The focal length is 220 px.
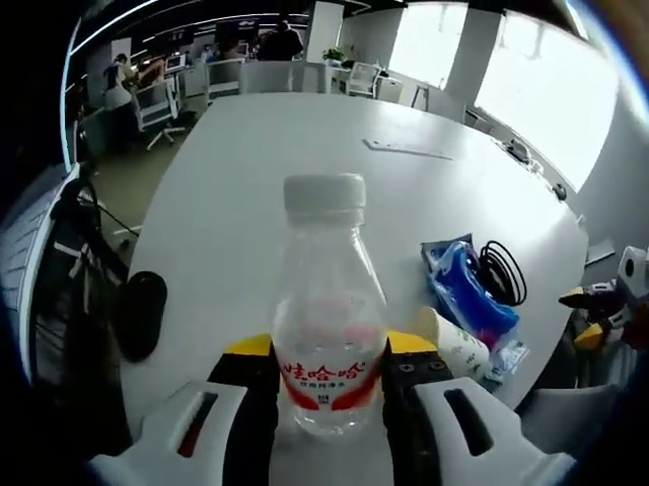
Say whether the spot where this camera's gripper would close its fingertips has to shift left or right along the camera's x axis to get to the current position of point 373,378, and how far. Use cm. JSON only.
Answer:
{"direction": "right", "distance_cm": 2.3}

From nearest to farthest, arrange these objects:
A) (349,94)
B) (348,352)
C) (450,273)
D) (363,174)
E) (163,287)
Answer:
1. (348,352)
2. (163,287)
3. (450,273)
4. (363,174)
5. (349,94)

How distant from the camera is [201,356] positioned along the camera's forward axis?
0.492 feet

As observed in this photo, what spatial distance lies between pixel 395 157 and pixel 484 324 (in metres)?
0.399

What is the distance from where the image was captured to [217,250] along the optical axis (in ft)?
0.746

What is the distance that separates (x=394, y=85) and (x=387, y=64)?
1.211 m

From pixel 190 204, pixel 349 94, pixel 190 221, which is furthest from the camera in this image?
pixel 349 94

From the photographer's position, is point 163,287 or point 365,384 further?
point 163,287

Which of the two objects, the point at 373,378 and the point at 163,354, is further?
the point at 163,354

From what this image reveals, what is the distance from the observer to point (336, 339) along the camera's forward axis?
2.91 inches

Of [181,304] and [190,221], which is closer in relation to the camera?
[181,304]

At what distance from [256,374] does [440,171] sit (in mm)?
542

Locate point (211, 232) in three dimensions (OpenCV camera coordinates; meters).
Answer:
(-0.152, -0.011, 0.242)

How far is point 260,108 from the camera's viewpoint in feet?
1.893

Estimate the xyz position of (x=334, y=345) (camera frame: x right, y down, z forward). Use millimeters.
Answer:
(1, 39, 74)

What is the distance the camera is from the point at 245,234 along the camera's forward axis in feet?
0.817

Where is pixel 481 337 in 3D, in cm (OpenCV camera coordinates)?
(16.9, 10.9, 17.9)

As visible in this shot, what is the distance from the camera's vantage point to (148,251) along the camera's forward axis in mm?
203

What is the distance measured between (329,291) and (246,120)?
0.593m

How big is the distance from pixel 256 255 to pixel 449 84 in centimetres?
349.4

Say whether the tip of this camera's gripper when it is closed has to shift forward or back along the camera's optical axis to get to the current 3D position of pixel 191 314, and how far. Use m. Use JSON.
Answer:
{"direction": "forward", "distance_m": 0.049}

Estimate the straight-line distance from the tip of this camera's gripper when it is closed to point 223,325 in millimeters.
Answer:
117

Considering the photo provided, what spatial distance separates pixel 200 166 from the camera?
33.0 cm

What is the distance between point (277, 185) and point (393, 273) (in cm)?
21.5

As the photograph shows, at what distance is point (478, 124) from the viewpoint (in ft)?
5.610

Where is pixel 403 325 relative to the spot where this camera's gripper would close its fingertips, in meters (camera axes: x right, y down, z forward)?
(0.078, 0.039, 0.080)

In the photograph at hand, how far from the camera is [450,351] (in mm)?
127
